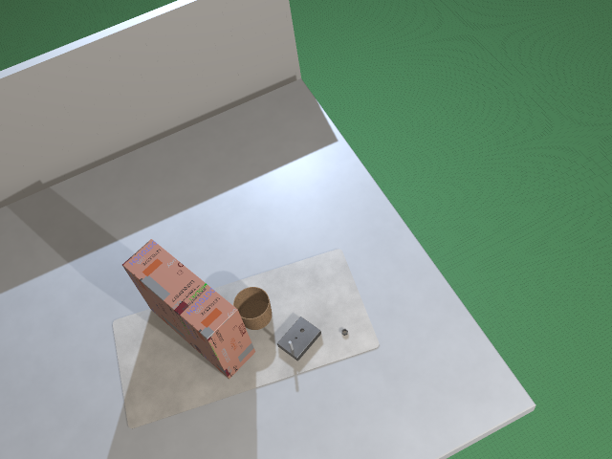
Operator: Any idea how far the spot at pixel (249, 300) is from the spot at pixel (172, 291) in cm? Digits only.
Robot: 18.2
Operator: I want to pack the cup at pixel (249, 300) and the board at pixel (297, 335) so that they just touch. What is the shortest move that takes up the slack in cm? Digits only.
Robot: 4.0
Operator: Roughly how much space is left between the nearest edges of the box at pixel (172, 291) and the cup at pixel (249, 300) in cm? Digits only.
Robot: 1.9
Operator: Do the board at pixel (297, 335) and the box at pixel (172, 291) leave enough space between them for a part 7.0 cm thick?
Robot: No
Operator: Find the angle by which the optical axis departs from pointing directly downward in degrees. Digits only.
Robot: 34
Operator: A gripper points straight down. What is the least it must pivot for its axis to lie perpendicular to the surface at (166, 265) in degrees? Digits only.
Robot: 0
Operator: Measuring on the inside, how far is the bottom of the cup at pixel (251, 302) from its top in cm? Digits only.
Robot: 4.1
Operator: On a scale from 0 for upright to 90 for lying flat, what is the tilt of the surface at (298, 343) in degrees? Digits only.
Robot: 88
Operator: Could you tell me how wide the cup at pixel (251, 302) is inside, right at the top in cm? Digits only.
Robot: 5.9
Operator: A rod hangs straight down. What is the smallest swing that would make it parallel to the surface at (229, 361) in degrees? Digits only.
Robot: 0
